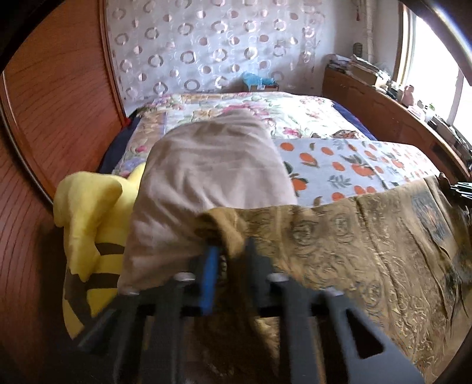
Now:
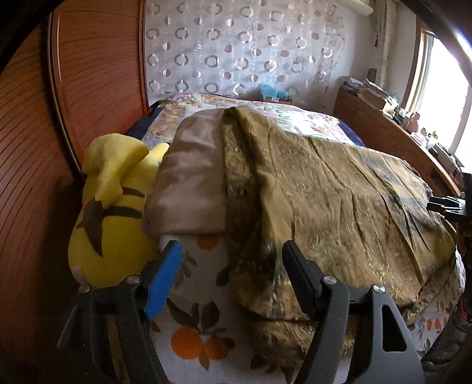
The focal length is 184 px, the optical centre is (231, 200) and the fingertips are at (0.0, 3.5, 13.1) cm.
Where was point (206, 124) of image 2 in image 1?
[183, 156]
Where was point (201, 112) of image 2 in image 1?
[176, 131]
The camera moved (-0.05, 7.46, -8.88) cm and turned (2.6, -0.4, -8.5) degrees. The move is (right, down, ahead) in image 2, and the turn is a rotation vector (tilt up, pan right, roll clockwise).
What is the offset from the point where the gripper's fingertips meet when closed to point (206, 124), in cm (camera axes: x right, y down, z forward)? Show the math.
In image 1: (183, 156)
Lens distortion: too large to triangulate
Depth by eye ≈ 26.2 cm
Right of the camera ≈ -3.8 cm
Down from the camera ≈ -11.6 cm
Offset = (right, down, depth) - fingertips = (-3.8, -11.6, 26.2) - (0.0, 3.5, 13.1) = (-3.8, -15.1, 13.1) cm
Between the fingers? no
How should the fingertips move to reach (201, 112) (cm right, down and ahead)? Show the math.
In image 1: (176, 131)
Lens distortion: too large to triangulate
Depth by eye ≈ 30.2 cm
Right of the camera ≈ -5.4 cm
Down from the camera ≈ -15.8 cm
Offset = (right, down, depth) - fingertips = (-5.4, -15.8, 30.2) - (0.0, 3.5, 13.1) = (-5.4, -19.3, 17.1) cm
Between the fingers? no
